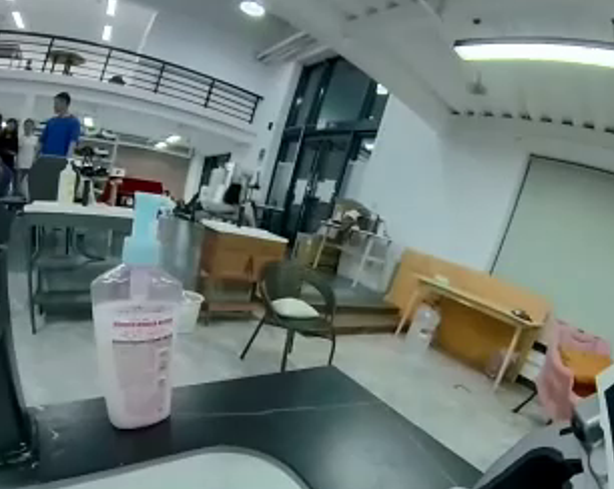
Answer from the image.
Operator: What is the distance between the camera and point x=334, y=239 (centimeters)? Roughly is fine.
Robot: Roughly 471 centimeters from the viewpoint.
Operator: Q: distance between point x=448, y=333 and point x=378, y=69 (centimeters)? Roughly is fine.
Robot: The distance is about 304 centimeters.
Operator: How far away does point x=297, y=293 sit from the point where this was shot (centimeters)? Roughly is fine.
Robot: Depth: 198 centimeters.
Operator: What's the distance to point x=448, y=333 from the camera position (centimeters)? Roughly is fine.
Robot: Around 323 centimeters.
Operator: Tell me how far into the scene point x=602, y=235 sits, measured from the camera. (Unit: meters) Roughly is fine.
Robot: Estimated at 2.38 meters.
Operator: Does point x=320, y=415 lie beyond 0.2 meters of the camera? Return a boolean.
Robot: true
